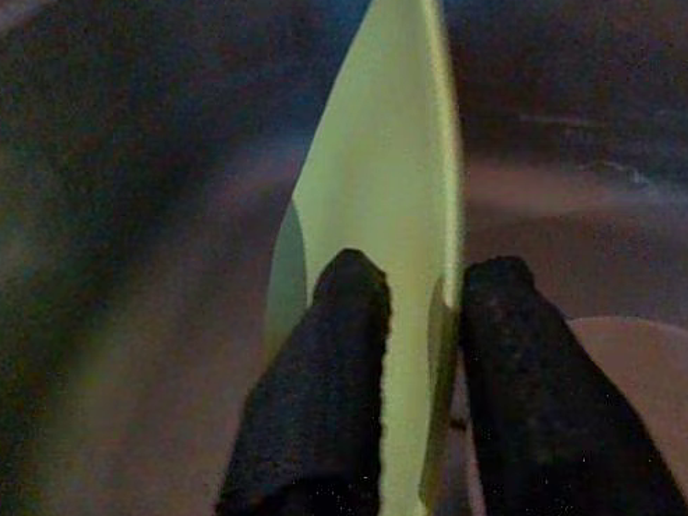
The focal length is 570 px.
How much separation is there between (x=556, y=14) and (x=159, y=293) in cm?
27.1

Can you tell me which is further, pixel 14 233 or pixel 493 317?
pixel 14 233

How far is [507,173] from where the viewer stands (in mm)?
377

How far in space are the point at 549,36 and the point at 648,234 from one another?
0.488 ft

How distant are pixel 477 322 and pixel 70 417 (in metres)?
0.27

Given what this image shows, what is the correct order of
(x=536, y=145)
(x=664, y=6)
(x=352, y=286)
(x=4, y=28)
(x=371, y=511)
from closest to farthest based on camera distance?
(x=371, y=511), (x=352, y=286), (x=4, y=28), (x=664, y=6), (x=536, y=145)

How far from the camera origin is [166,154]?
321mm

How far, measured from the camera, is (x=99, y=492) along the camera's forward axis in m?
0.28

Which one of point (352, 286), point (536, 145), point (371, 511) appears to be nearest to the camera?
point (371, 511)

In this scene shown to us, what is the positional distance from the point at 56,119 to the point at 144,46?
0.06m

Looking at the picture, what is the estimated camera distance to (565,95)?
0.33 m

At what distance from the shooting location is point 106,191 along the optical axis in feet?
0.94

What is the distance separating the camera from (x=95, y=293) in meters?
0.29

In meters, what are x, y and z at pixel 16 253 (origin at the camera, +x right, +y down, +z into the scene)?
(-0.139, -0.002, 0.245)

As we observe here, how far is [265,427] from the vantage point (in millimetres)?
65

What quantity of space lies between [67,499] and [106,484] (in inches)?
0.67

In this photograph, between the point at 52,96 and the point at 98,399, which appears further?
the point at 98,399

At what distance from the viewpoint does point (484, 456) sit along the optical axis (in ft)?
0.23

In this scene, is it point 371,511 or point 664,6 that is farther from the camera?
point 664,6

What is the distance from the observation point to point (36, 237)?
0.831 feet

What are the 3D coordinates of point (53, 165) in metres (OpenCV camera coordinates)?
(-0.129, -0.042, 0.254)

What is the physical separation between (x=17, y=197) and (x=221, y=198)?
130mm

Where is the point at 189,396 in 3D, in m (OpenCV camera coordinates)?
(-0.082, 0.073, 0.305)
